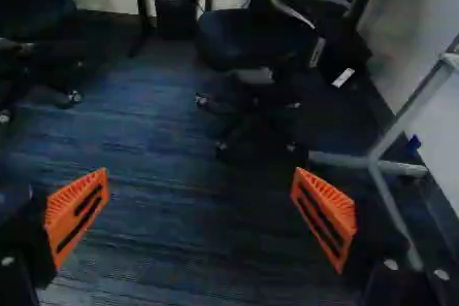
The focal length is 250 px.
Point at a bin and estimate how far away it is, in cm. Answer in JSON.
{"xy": [176, 9], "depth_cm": 192.6}
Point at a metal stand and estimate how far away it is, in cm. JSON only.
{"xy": [407, 109], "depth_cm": 90.2}
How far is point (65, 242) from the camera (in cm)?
13.5
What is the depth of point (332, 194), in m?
0.143
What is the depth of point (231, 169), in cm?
118.4
